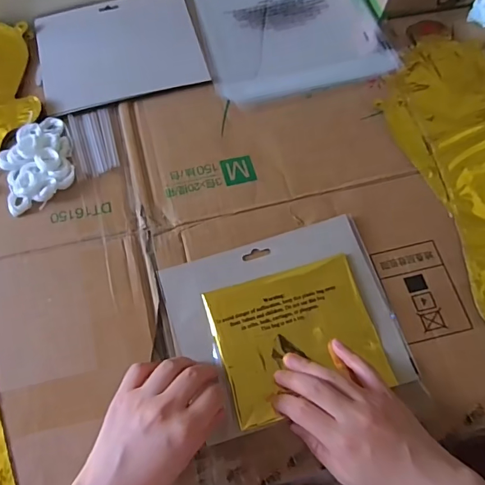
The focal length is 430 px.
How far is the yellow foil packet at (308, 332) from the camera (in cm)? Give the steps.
Edge pixels: (221, 364), (371, 319)
Actual span ≈ 14.3 cm
Span in pixels = √((371 − 221)² + (364 − 319)²) = 157 px
Distance = focal length × actual span / span in pixels = 430 × 14.3 / 157 = 39.2 cm
